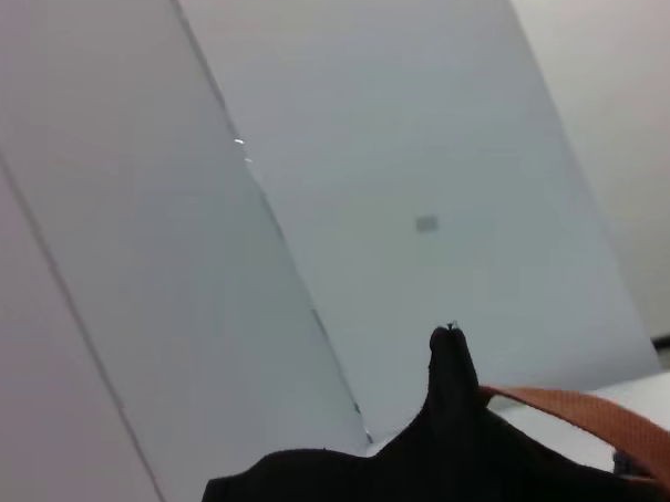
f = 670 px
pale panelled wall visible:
YES
